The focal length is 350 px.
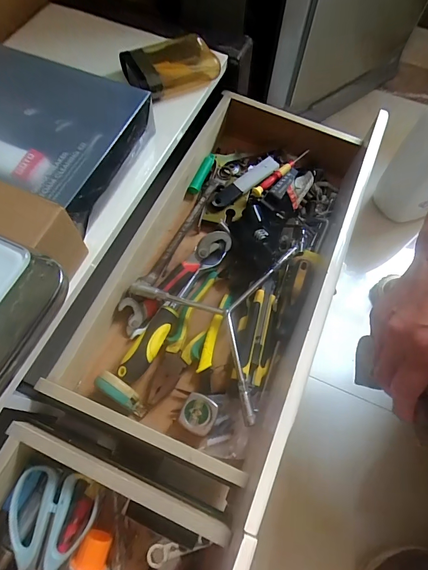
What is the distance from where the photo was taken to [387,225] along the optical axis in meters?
0.726

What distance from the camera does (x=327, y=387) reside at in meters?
0.594

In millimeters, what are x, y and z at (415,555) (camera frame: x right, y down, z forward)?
(275, 369, 475)

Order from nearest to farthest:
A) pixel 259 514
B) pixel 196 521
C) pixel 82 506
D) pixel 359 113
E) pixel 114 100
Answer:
1. pixel 259 514
2. pixel 196 521
3. pixel 82 506
4. pixel 114 100
5. pixel 359 113

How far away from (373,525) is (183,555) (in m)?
0.316

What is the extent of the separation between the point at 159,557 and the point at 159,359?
20.5 cm

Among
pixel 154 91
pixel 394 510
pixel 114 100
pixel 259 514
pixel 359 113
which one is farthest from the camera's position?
pixel 359 113

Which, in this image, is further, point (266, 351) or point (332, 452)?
point (332, 452)

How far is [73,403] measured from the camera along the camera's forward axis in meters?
0.359

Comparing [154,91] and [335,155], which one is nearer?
[154,91]

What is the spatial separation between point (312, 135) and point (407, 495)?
0.573m

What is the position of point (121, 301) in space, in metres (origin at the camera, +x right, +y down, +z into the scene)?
(-0.122, 0.022, 0.457)

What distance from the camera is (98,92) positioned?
42.0 centimetres

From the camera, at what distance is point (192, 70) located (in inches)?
19.06

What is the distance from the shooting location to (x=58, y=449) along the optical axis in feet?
1.123

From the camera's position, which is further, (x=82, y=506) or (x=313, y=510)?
(x=313, y=510)

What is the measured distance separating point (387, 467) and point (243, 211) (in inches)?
18.19

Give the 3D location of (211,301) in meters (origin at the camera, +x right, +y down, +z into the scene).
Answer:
(-0.004, 0.025, 0.505)

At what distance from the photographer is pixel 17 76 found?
41.1 centimetres

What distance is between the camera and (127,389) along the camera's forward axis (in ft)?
1.286

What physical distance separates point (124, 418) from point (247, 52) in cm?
53.7

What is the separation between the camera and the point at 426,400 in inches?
11.61

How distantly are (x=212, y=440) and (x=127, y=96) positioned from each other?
0.422 metres
